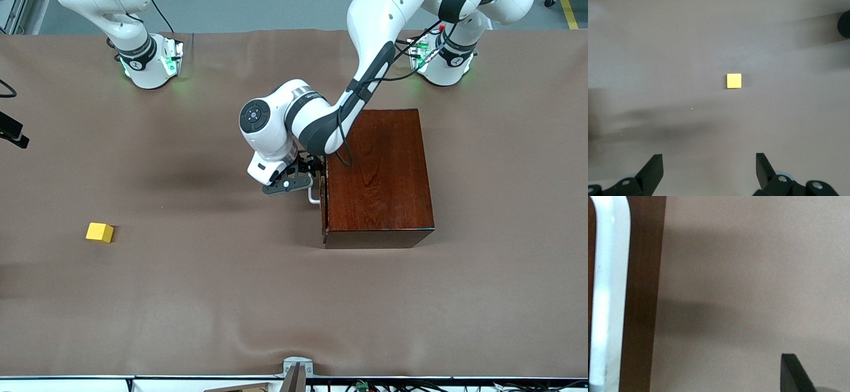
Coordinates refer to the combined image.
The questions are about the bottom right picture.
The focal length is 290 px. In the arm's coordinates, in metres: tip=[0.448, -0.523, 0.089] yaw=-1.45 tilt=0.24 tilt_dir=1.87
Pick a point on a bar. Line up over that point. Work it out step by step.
Bar: pixel (609, 301)
Spot straight below the gripper: (729, 313)
Error right in the picture ≈ -0.021 m
Error up in the picture ≈ 0.052 m
Picture right, in the arm's axes = (cos(yaw), sin(yaw)) = (cos(-1.45), sin(-1.45)) = (0.121, -0.993)
Picture up, in the arm's axes = (-sin(yaw), cos(yaw)) = (0.993, 0.121)
Move = error right × picture right + error up × picture up = -0.021 × (0.121, -0.993) + 0.052 × (0.993, 0.121) = (0.049, 0.027) m
Goal = tip + move = (0.448, -0.523) + (0.049, 0.027) = (0.497, -0.496) m
Length of the move = √(0.049² + 0.027²) = 0.056 m
Lined up already (within 0.02 m)? 0.056 ≥ 0.02, so no
